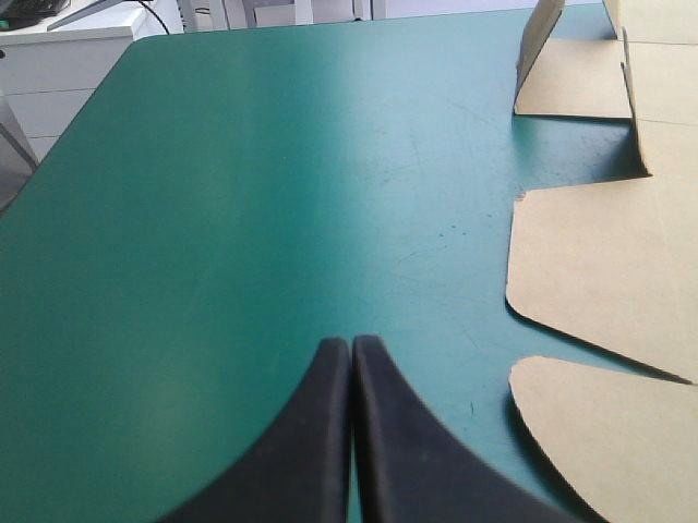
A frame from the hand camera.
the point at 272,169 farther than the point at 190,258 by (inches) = 3.1
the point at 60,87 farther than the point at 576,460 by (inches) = 46.3
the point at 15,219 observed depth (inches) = 17.8
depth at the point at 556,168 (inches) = 17.8
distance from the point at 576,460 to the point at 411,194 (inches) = 9.1
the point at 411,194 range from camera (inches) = 17.3
